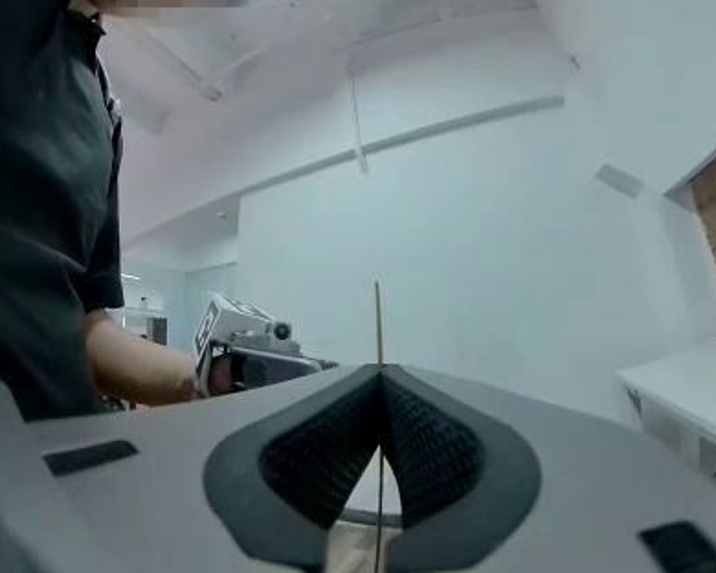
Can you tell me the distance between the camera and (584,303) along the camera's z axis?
3.429ft

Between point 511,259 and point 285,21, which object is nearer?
point 511,259

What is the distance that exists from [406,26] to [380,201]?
1547 mm

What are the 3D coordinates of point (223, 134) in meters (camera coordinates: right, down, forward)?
(-1.349, -1.409, 2.305)

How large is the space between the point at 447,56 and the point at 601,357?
79.95 inches

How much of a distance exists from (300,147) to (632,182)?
6.775ft

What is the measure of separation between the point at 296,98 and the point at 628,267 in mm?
2546

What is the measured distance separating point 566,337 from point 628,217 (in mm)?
676

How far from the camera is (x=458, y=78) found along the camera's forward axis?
136.9 centimetres

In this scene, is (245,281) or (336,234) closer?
(336,234)

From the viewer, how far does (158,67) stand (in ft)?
6.40

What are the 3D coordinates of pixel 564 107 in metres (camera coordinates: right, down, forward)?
(1.175, -0.981, 1.100)

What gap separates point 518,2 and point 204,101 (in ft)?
10.79

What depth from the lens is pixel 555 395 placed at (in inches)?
42.03

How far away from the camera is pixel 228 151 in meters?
2.22

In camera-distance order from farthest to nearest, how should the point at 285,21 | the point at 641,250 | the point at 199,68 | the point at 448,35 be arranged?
1. the point at 199,68
2. the point at 285,21
3. the point at 448,35
4. the point at 641,250

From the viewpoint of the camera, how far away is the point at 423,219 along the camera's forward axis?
1429 mm

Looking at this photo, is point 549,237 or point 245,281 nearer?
point 549,237

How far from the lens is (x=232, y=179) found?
2144mm

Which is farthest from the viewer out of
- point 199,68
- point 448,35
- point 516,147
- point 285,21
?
point 199,68

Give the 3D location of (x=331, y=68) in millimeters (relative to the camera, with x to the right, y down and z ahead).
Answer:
(-260, -1759, 1833)

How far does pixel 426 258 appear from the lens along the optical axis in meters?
1.40

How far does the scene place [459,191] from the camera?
1.35 metres
